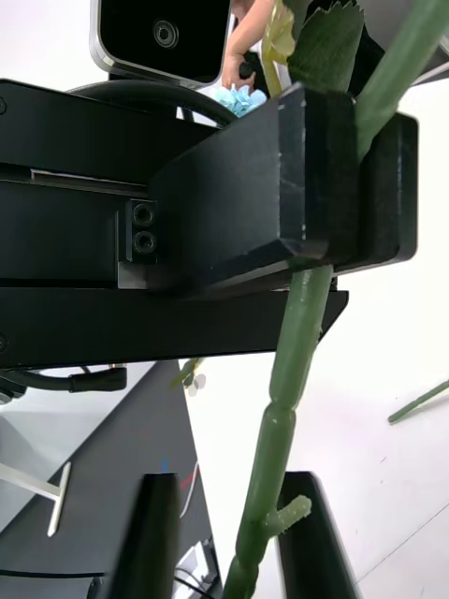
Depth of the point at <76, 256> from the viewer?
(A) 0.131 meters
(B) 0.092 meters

B

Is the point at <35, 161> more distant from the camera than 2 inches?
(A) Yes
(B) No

A

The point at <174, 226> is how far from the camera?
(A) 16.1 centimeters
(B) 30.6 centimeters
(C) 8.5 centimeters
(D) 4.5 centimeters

C

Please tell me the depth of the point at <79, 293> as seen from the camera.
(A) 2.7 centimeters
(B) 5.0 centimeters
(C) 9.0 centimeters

C

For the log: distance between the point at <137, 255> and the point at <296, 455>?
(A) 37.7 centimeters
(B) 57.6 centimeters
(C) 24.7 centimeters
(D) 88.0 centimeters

A

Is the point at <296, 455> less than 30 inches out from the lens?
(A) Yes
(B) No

A

